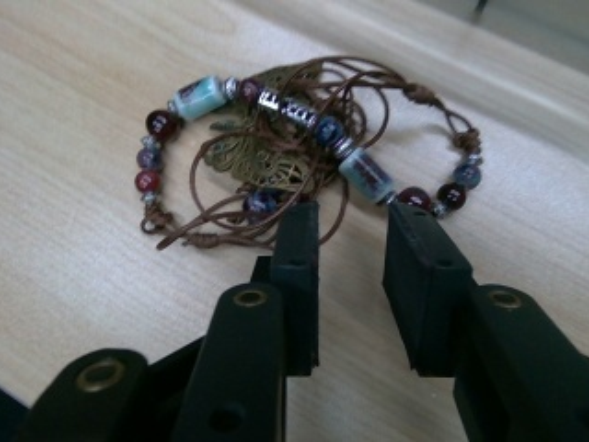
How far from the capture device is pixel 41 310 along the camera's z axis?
0.427 feet

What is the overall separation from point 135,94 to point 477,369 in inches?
5.10

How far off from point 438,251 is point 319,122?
0.059 meters

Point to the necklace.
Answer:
[299,137]

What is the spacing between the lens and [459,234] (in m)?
0.116

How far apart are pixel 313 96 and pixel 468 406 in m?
0.095

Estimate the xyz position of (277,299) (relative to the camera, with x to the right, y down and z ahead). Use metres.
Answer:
(-0.003, 0.014, 0.071)

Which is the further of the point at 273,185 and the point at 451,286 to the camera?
the point at 273,185

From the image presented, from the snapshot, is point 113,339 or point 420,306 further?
point 113,339

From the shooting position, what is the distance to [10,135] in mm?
142

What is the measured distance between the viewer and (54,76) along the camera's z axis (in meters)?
0.143

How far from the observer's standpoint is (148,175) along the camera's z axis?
127 millimetres

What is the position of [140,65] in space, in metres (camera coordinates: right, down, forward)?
(-0.052, -0.053, 0.139)

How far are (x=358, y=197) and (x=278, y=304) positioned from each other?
2.41 inches

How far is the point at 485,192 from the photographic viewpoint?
11.7cm

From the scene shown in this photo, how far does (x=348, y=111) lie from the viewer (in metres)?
0.123

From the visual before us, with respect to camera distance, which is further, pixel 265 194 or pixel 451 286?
pixel 265 194

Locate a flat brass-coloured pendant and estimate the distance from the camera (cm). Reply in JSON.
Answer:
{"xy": [262, 157], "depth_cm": 12.4}

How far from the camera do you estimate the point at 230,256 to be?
0.124 meters
